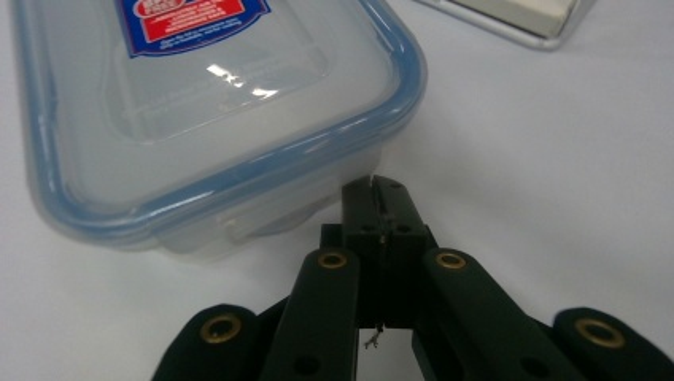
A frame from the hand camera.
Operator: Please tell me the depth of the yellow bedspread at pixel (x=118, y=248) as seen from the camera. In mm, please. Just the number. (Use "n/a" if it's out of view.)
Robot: n/a
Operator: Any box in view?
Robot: Yes
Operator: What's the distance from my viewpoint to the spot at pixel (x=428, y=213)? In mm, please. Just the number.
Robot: 121
